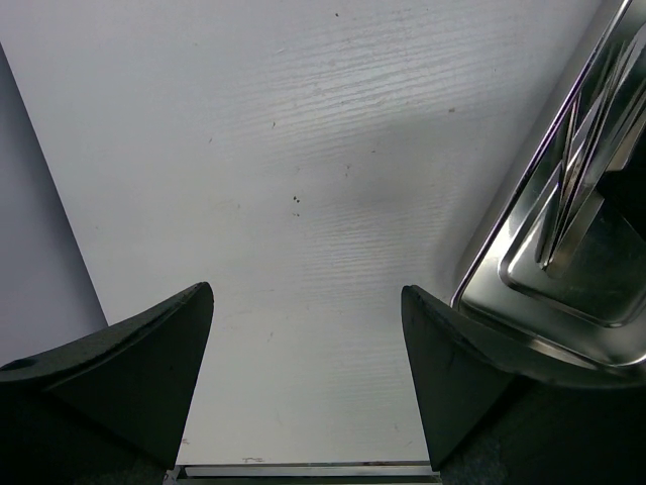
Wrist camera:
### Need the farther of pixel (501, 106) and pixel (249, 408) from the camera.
pixel (249, 408)

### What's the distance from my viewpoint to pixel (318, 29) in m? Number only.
0.235

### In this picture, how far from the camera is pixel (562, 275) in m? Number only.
0.257

